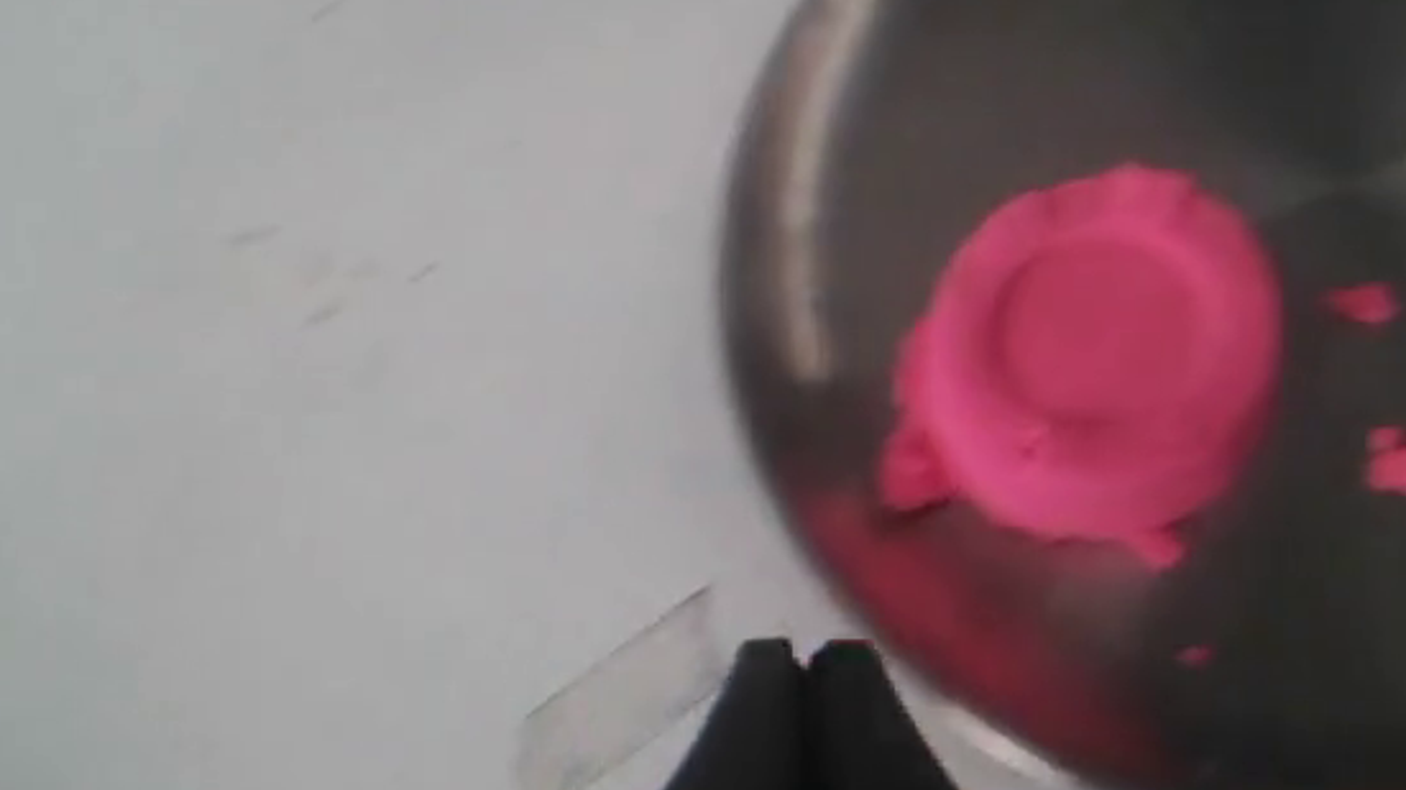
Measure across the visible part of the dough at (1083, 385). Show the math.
Real size ≈ 7.2 cm
Edge pixels: (1049, 540), (1131, 168)
Size in pixels = √((1131 − 1049)² + (540 − 168)²) = 381 px
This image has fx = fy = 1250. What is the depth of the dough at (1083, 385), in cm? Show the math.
Depth = focal length × real size / size in pixels = 1250 × 7.2 / 381 = 23.6 cm
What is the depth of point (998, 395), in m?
0.228
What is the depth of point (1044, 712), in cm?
22.3
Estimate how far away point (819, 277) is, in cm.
26.9
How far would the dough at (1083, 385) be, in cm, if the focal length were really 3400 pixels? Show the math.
Depth = focal length × real size / size in pixels = 3400 × 7.2 / 381 = 64.3 cm
